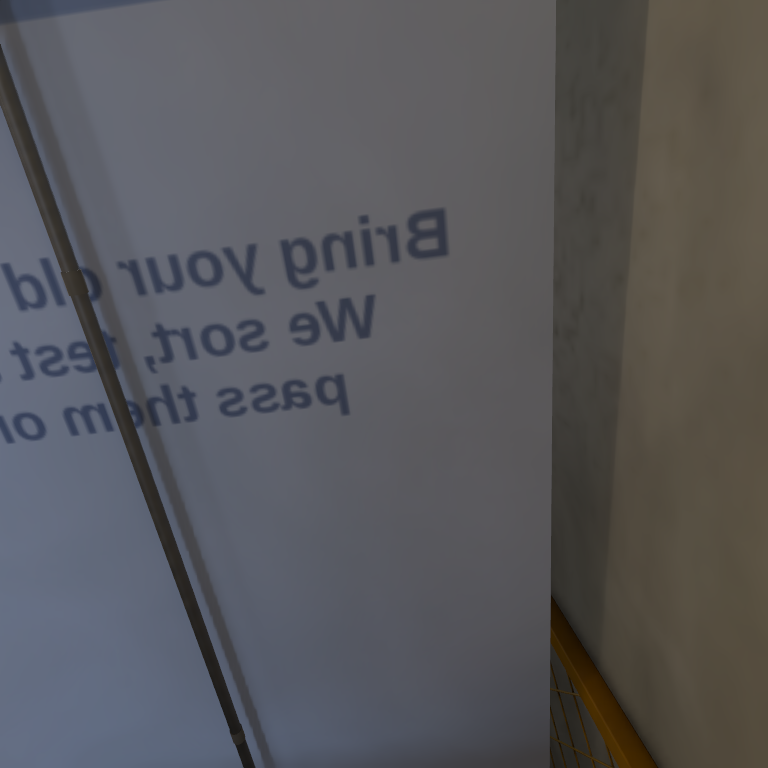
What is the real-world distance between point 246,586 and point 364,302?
36.8 cm

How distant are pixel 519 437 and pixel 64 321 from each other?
45.3 centimetres

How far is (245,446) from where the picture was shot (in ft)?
1.683

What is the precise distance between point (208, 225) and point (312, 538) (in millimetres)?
344

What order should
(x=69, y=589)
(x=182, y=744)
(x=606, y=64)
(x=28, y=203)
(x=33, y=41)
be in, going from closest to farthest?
(x=33, y=41) < (x=28, y=203) < (x=606, y=64) < (x=69, y=589) < (x=182, y=744)

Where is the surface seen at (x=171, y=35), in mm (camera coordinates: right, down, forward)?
(-160, -262, 374)

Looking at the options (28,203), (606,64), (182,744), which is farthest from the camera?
(182,744)

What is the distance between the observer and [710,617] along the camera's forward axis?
1.531 ft

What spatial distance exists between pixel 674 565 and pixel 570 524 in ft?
0.808

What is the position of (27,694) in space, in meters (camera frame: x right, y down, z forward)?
(-0.470, 0.410, 0.657)

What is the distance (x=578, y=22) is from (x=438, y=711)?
85.1 cm

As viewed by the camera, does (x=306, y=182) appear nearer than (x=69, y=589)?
Yes

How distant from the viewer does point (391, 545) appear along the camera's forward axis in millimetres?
566

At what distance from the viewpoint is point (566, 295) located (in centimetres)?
64.9

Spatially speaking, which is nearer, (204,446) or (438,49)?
(438,49)

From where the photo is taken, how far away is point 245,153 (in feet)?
1.333

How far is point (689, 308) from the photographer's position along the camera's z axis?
0.429 meters

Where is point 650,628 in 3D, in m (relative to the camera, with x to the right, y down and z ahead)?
(0.307, 0.282, 0.575)

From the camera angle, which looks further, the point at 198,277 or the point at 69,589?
the point at 69,589

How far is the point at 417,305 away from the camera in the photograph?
45.9cm

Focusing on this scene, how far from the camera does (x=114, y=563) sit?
57.1 cm

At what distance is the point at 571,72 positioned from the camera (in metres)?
0.553

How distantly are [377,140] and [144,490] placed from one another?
39.1cm
